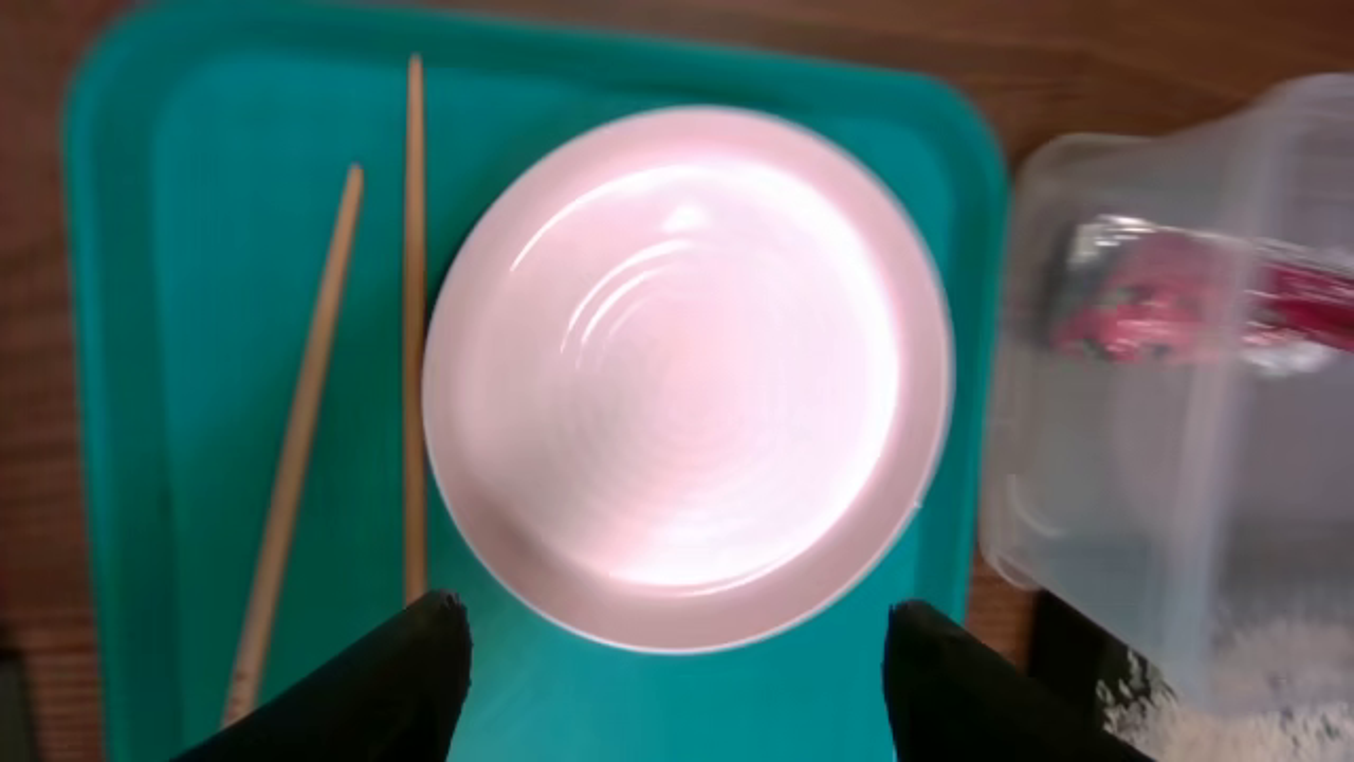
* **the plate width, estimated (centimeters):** 19.2
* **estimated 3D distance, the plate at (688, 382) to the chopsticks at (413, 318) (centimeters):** 9.7
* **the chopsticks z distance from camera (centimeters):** 22.7
